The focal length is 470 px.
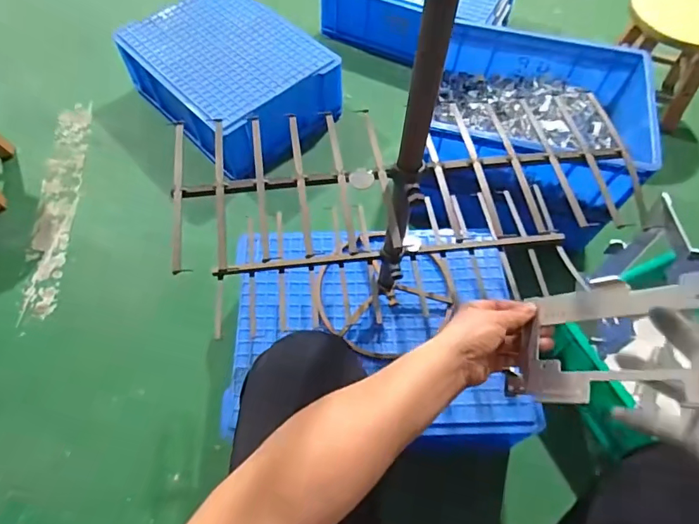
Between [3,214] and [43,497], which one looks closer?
[43,497]

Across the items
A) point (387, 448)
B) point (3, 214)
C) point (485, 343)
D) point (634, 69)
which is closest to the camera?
point (387, 448)

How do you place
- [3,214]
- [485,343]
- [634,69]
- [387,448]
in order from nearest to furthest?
[387,448]
[485,343]
[634,69]
[3,214]

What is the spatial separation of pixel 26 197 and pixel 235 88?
1.878 feet

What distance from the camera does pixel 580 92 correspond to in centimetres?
88.2

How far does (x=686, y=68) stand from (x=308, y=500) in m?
1.264

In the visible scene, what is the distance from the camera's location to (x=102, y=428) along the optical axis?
82.8cm

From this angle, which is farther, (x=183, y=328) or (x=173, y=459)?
(x=183, y=328)

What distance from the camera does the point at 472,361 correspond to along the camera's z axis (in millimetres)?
449

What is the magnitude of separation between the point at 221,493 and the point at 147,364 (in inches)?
24.06

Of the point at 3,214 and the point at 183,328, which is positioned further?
the point at 3,214

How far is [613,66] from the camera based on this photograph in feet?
2.954

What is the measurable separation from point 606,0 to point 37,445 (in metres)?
2.067

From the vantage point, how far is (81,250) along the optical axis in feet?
3.211

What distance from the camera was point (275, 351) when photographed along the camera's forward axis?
1.560 feet

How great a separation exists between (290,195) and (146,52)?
45.7 cm

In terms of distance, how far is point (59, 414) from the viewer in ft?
2.767

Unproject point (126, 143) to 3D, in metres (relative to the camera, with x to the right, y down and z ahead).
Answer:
(-0.520, -0.276, 1.072)

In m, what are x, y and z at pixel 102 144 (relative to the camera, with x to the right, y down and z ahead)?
(-0.578, -0.275, 1.077)

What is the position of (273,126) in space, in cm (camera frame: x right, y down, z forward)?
(-16.2, -28.9, 98.9)

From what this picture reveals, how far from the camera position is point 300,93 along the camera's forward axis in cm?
99.1

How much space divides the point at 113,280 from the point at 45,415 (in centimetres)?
27.3

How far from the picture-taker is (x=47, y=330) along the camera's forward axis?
2.973ft
